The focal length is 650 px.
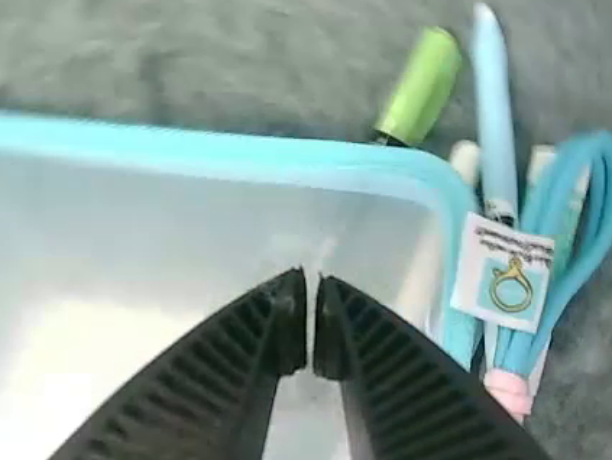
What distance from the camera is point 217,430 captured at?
93mm

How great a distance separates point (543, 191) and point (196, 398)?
149mm

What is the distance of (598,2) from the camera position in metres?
0.220

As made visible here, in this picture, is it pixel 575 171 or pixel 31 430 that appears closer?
pixel 575 171

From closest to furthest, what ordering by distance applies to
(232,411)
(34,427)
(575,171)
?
1. (232,411)
2. (575,171)
3. (34,427)

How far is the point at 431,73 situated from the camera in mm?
217

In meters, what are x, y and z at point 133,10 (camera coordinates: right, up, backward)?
(-0.061, 0.078, -0.233)

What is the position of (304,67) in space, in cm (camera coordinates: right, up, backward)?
(-0.1, 5.8, -23.0)

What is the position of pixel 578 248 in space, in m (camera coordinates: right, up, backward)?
(0.092, -0.006, -0.215)

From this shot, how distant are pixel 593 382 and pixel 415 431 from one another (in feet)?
0.524

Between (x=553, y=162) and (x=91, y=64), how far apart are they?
0.163 meters

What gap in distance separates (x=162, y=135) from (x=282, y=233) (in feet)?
0.171

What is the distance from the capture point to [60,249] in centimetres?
23.6

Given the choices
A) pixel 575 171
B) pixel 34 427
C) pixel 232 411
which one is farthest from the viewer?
pixel 34 427

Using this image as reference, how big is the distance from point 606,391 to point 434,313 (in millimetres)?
68

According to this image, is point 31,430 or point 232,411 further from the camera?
point 31,430

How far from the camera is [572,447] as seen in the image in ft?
0.742

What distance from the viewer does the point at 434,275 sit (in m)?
0.223

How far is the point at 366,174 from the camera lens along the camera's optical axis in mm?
210

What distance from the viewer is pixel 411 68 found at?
0.220m

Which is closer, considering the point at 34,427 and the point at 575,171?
the point at 575,171

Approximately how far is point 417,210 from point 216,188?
0.233 ft

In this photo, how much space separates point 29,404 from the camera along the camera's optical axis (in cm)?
23.8
